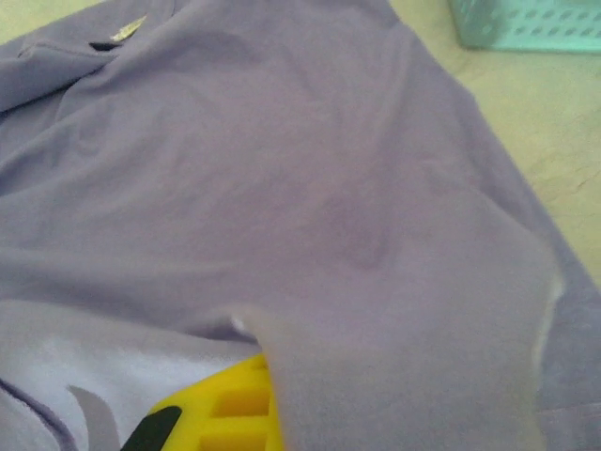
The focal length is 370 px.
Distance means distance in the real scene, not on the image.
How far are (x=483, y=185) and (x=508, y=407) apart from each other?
0.503ft

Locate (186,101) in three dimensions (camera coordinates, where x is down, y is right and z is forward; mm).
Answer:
(-106, -92, 311)

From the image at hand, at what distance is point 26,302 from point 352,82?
0.969 ft

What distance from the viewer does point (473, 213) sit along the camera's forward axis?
0.867 feet

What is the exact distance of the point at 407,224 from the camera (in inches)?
10.35

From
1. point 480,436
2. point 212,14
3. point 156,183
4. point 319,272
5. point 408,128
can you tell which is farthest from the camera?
point 212,14

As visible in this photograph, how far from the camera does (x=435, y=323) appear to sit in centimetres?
22.1

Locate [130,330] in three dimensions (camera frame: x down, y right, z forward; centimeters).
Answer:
(5.8, -9.3, 20.7)

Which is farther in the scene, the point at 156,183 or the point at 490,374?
the point at 156,183

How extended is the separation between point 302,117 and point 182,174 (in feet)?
0.353

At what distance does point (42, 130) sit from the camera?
11.67 inches

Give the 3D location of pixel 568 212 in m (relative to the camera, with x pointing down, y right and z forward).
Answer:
(-0.010, 0.202, 0.270)

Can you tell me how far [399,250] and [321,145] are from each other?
103 millimetres

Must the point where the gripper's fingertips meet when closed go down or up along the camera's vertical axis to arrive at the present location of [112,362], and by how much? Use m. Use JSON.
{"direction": "down", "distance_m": 0.037}

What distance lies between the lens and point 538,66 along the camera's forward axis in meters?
0.338

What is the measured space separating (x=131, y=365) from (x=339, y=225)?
0.155 m

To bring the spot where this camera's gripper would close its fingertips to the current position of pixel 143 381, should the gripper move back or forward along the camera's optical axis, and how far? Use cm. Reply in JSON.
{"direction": "forward", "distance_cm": 10.2}

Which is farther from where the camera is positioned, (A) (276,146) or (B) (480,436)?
(A) (276,146)

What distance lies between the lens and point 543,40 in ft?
1.087

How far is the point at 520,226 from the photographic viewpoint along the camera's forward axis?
0.255 meters

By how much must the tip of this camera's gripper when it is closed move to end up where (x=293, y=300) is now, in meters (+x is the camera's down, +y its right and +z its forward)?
(0.011, -0.002, 0.141)

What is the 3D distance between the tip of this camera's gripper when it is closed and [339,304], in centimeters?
14.3

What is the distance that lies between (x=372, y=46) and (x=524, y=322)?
0.268 meters

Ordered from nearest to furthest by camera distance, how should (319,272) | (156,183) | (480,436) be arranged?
(480,436) → (319,272) → (156,183)

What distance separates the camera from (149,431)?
57 millimetres

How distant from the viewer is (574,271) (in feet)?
0.791

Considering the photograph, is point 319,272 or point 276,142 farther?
point 276,142
